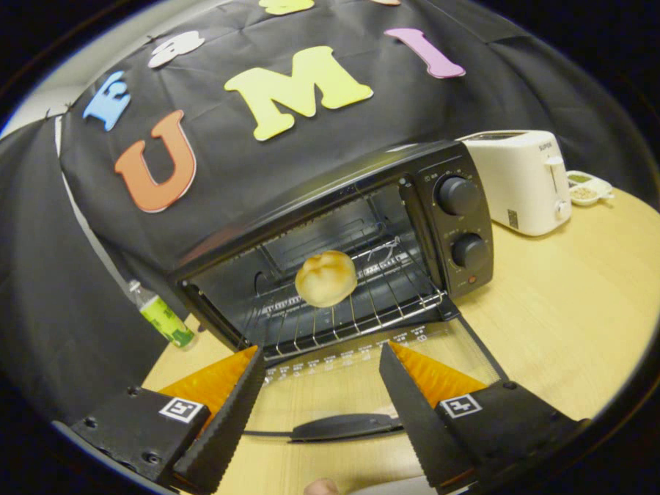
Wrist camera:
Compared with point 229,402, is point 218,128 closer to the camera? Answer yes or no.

No

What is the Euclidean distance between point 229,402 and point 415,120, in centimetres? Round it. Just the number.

70

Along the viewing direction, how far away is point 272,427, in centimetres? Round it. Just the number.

18

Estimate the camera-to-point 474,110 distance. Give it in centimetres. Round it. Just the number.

51

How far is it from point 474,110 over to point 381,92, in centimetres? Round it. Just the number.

31

